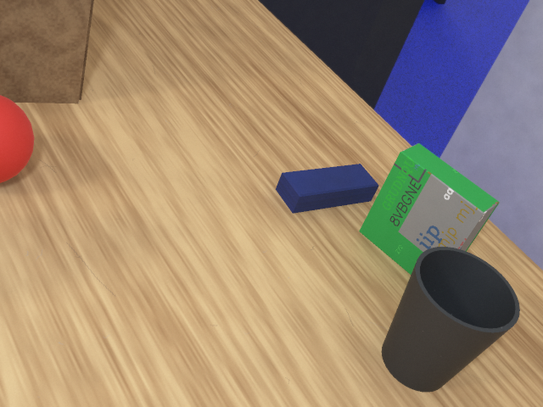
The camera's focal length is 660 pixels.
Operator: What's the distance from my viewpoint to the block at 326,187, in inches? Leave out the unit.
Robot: 21.5
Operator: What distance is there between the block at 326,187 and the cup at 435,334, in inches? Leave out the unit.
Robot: 7.2
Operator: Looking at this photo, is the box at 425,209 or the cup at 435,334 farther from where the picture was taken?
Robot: box
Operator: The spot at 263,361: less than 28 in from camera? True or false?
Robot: true
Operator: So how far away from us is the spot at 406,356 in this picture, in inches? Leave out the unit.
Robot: 16.7
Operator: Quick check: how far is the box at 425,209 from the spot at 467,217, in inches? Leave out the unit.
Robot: 1.3
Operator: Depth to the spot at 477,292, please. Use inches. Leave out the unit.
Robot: 17.3
